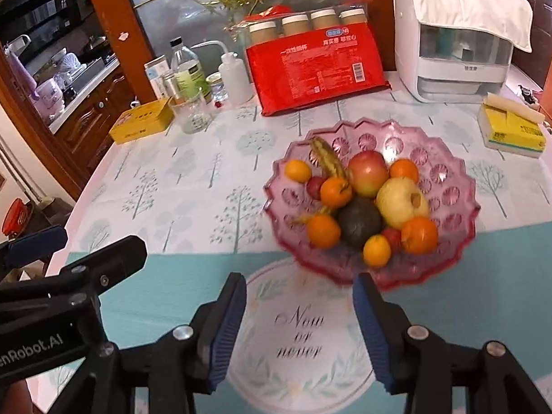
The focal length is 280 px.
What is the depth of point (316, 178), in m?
0.37
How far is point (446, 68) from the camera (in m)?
0.44
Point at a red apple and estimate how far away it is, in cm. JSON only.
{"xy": [367, 168], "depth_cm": 36.2}
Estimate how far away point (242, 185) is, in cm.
46.2
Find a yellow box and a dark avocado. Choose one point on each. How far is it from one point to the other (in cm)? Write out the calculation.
Yellow box: at (153, 117), depth ≈ 59.9 cm
Dark avocado: at (359, 219), depth ≈ 32.2 cm
Gap across the image ≈ 49.8 cm
Depth gap = 59.9 − 32.2 = 27.7 cm
Total distance = √(gap across the image² + depth gap²) = √(49.8² + 27.7²) = 57.0 cm
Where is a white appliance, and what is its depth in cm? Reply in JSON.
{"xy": [460, 27], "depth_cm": 35.3}
